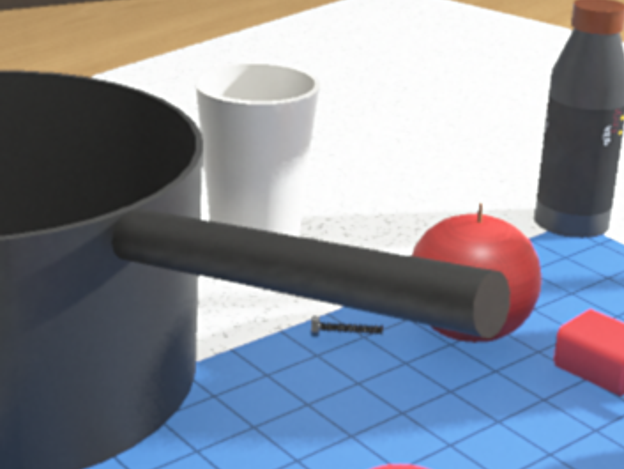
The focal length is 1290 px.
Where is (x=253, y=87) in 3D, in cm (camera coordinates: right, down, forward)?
(-3.3, -8.3, 72.7)

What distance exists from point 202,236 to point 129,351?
0.279ft

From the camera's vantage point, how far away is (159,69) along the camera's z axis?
102.1 centimetres

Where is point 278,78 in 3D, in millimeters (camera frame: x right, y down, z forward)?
(-19, -88, 723)

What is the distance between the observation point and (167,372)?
1.869 ft

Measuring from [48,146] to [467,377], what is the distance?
0.806ft

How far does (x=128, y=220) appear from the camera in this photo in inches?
19.92

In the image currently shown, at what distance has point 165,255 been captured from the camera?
1.611 ft

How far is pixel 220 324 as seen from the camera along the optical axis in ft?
2.17

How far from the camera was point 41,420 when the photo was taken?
0.53 m

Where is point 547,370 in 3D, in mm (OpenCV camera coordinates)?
(115, 66, 634)

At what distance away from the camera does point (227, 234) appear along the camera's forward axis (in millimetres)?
474

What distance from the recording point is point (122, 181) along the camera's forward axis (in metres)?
0.66

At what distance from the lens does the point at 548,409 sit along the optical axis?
60.3cm
